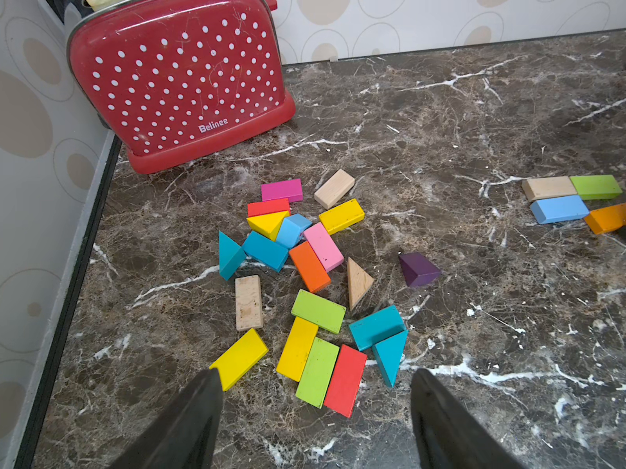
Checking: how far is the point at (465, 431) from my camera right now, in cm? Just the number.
6.5
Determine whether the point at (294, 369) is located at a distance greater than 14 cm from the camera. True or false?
True
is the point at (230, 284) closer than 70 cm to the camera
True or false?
True
